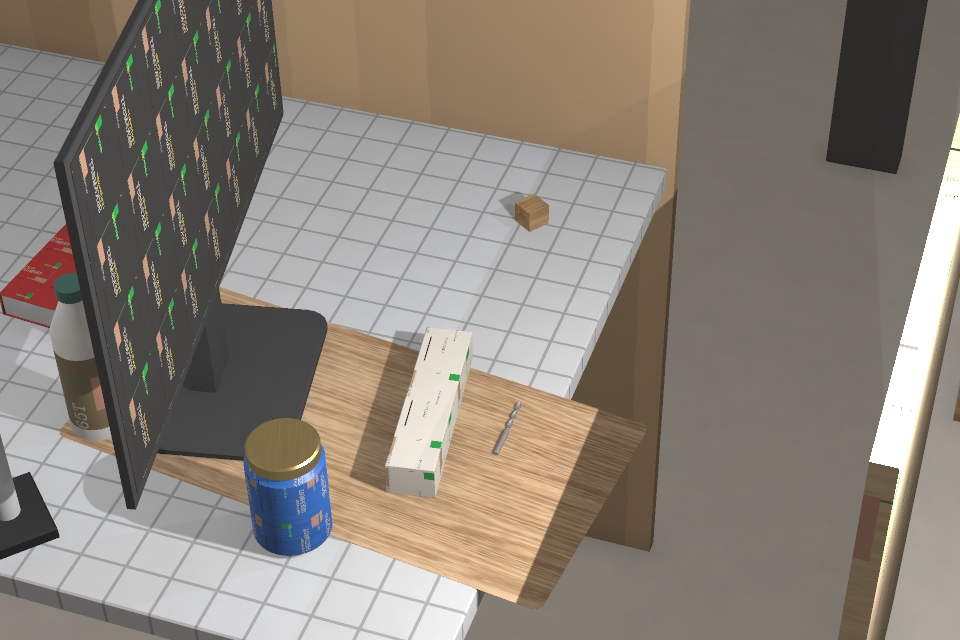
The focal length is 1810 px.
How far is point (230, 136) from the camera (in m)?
1.760
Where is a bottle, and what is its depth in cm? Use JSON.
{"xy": [77, 362], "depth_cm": 171.5}
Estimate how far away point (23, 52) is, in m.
2.316
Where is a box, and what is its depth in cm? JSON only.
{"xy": [429, 413], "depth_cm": 175.2}
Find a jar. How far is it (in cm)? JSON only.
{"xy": [287, 487], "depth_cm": 160.1}
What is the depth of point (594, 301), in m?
1.930
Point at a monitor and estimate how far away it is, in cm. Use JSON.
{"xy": [176, 233], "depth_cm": 160.0}
